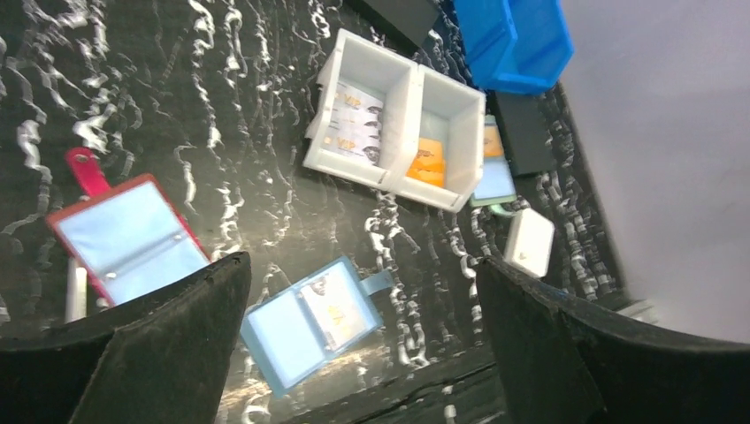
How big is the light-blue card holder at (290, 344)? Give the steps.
Actual size ≈ 19.1 cm
Edges: (254, 359), (391, 278)
Size in the image = √((391 − 254)² + (359 − 278)²) = 159 px
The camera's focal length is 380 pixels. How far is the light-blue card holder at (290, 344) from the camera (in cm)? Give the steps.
Distance = focal length × actual size ÷ size in the image = 380 × 19.1 ÷ 159 = 45.6 cm
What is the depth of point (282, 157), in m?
0.50
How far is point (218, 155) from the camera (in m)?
0.47
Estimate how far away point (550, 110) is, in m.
0.78
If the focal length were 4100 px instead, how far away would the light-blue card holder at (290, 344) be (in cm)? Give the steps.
Distance = focal length × actual size ÷ size in the image = 4100 × 19.1 ÷ 159 = 492.5 cm
